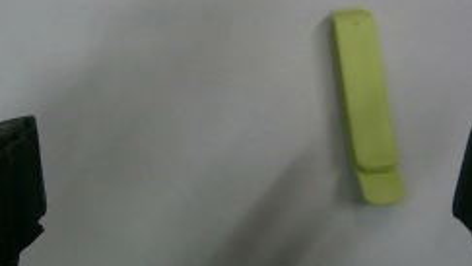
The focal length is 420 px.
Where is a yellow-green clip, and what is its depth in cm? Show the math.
Location: (366, 117)
Edge pixels: (349, 10), (380, 204)
Apparent span = √((380 − 349)² + (204 − 10)²) = 196 px
Physical span ≈ 6.5 cm
Distance = focal length × physical span ÷ apparent span = 420 × 6.5 ÷ 196 = 13.9 cm
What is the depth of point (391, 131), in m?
0.14
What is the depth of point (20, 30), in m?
0.16
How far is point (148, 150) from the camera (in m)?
0.15
